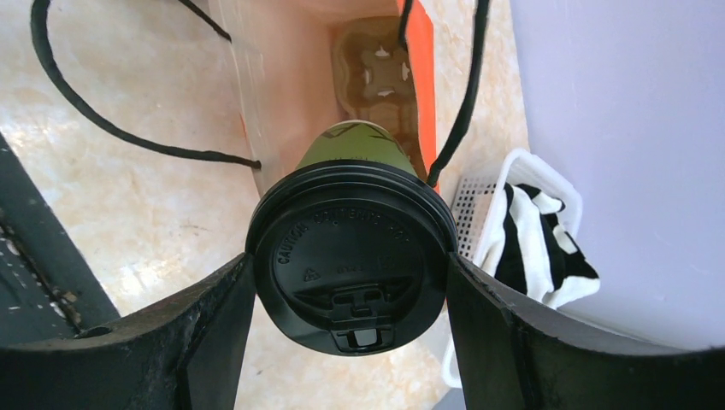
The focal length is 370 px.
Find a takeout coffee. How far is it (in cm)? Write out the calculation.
Location: (352, 248)
Opposite edges: (269, 316), (430, 187)
Apparent span = sqrt((430 - 269)**2 + (316 - 187)**2) = 206 px
Actual span ~ 8.2 cm
Distance = focal length * actual span / apparent span = 370 * 8.2 / 206 = 14.7 cm
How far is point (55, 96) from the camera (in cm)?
30.3
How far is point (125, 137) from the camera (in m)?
0.335
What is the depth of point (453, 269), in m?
0.131
